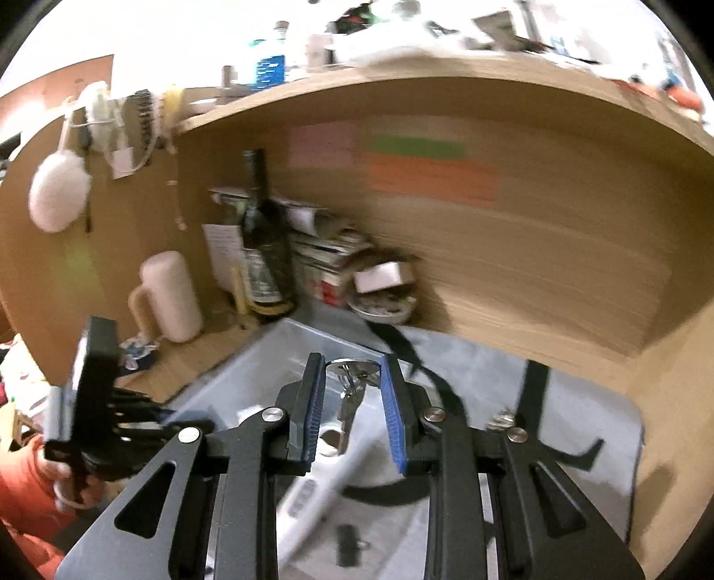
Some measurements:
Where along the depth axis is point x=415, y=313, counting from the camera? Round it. 49cm
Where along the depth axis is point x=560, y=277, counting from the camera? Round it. 31cm
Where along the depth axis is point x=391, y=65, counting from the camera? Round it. 14cm
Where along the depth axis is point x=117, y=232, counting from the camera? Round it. 32cm
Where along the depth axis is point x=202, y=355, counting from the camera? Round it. 40cm
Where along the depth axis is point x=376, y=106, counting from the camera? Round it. 28cm
